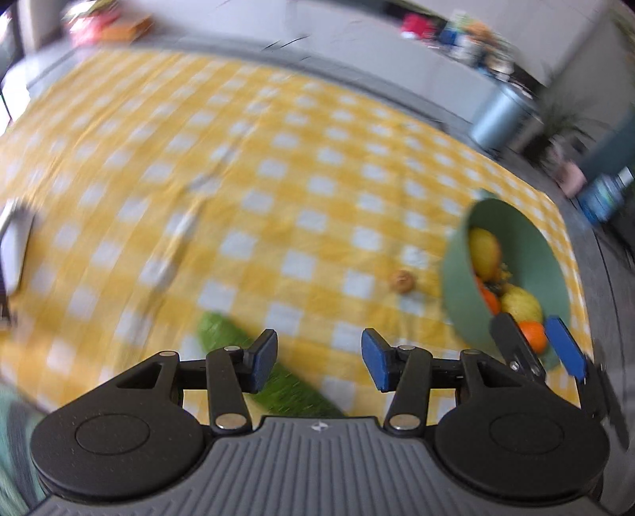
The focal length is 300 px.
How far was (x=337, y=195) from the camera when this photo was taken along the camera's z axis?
34.3 centimetres

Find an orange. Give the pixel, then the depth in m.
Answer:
[534, 335], 0.236 m

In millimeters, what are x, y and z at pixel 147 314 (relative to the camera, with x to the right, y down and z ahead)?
(-149, 43, 225)

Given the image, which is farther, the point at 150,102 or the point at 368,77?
the point at 368,77

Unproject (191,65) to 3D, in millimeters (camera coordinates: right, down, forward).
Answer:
(-228, -359, 407)

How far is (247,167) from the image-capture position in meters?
0.33

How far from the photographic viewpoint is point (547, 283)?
311 millimetres

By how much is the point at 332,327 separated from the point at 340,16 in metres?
1.59

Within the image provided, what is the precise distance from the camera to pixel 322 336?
0.26 meters

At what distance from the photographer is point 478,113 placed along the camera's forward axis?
1.34 m

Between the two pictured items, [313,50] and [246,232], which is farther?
[313,50]

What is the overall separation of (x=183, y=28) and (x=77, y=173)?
1.70 m

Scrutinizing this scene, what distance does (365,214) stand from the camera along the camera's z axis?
34.0 cm

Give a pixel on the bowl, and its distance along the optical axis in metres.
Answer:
[460,285], 0.259 metres

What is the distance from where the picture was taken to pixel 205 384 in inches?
3.63

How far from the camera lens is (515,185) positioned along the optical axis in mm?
502

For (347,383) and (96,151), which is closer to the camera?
(347,383)

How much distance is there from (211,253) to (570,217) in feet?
7.26

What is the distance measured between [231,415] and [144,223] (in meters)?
0.26

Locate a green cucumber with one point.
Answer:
[222, 334]
